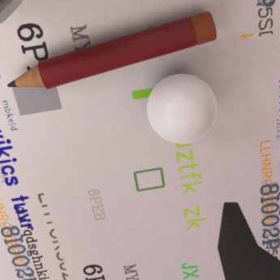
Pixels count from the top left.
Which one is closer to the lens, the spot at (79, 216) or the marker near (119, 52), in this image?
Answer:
Pretty sure it's the marker near (119, 52).
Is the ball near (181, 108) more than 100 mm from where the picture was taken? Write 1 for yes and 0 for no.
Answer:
1
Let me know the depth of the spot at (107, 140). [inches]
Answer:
Roughly 11.8 in from the viewpoint.
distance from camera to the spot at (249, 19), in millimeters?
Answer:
Maybe 269 mm.
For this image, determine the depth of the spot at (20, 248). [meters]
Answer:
About 0.338 m.
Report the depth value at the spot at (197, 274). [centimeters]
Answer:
Around 36.2 cm.
